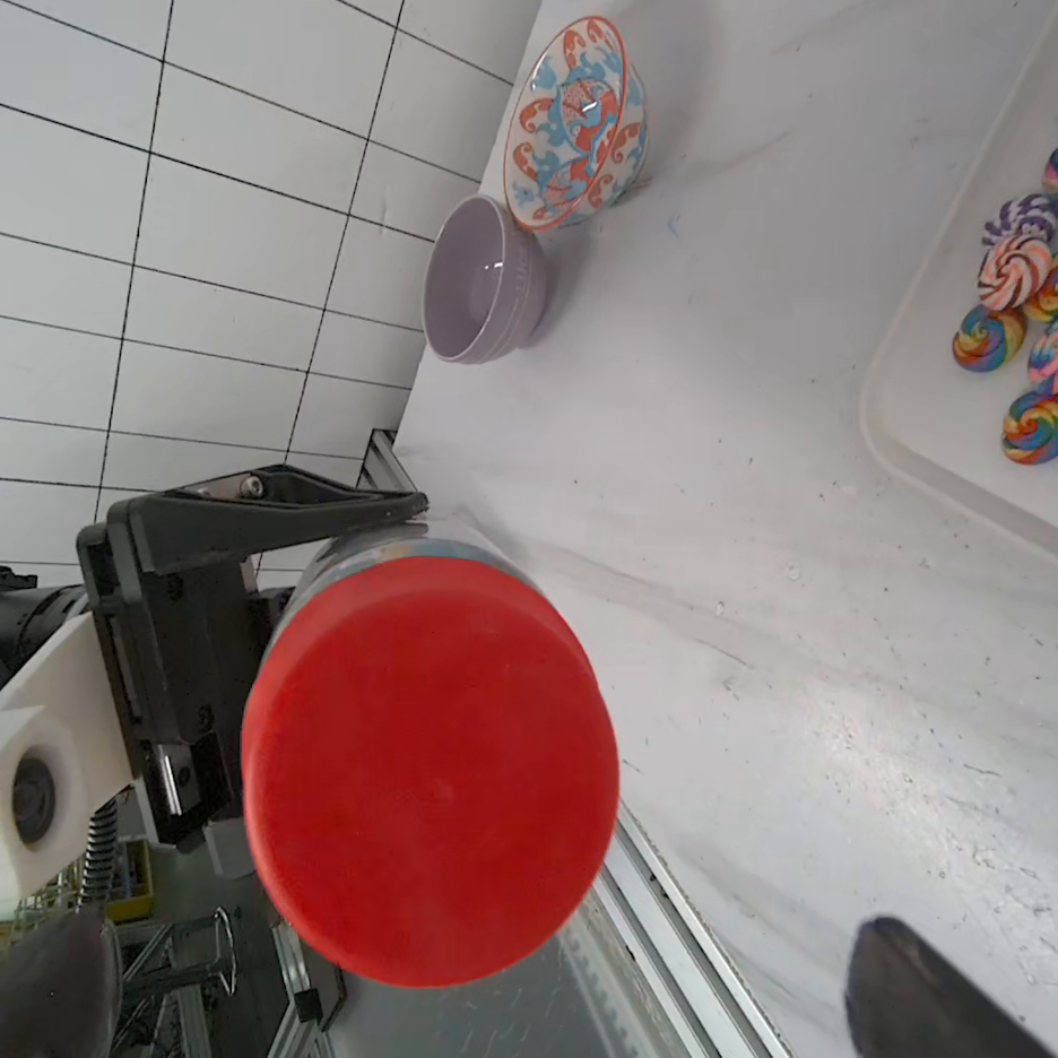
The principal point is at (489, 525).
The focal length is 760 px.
<question>Give the 3D coordinates of the red lid relative to the camera origin, in mm, with the axis convention x right, y down, z forward.</question>
<answer>(-7, 32, 123)</answer>
